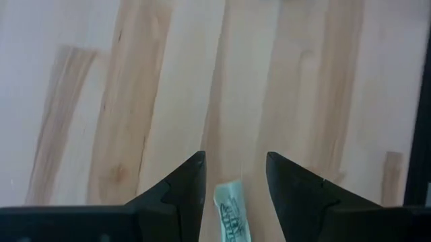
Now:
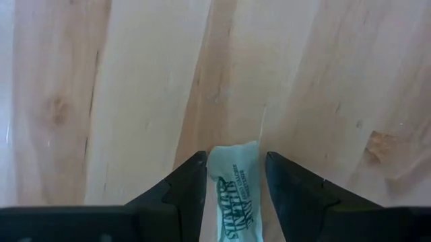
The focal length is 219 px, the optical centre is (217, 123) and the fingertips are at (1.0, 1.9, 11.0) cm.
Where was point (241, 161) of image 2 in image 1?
[233, 192]
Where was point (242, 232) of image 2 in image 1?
[238, 238]
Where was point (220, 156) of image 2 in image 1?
[220, 190]
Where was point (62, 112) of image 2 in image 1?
[121, 174]
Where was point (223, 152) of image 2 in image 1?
[221, 188]
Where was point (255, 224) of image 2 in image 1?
[245, 232]
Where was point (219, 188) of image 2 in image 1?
[221, 211]
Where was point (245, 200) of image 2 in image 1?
[238, 216]
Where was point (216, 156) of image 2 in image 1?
[218, 191]
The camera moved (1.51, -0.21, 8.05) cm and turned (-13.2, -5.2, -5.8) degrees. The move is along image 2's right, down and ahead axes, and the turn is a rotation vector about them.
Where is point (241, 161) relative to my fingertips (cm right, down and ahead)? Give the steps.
In image 1: (233, 192)
Lens distortion: small, but the shift is too small to rely on once the turn is undone
Depth ~ 10.4 cm
Right of the camera = (x - centre x) * depth / focal length = (241 - 217) * 10.4 / 219 = 1.1 cm
Down from the camera = (y - centre y) * depth / focal length = (161 - 123) * 10.4 / 219 = 1.8 cm
From the fingertips = (right, down, depth) - fingertips = (1.1, 1.8, 10.4) - (1.0, 1.9, 11.0) = (0.1, -0.1, -0.6) cm
Between the fingers? yes
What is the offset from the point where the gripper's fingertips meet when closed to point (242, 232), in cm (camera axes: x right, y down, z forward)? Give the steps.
In image 1: (238, 238)
Lens distortion: small
Without the rotation = (238, 238) rotated by (13.2, 5.2, 5.8) degrees = (247, 183)
Parallax in y = 183 - 232 = -49 px
Pixels from centre = 183 - 123 = 60 px
Depth = (focal length * move down - pixels from centre * move ahead) / parallax = (219 * (-0.21) - 60 * 8.05) / (-49) = (-45.99 - 483) / (-49) = -528.99 / (-49) = 10.8 cm
Right of the camera = (x - centre x) * depth / focal length = (242 - 217) * 10.8 / 219 = 1.2 cm
Down from the camera = (y - centre y) * depth / focal length = (232 - 123) * 10.8 / 219 = 5.4 cm
From the fingertips = (right, down, depth) - fingertips = (1.2, 5.4, 10.8) - (1.0, 1.9, 11.0) = (0.2, 3.5, -0.2) cm
Between the fingers? no
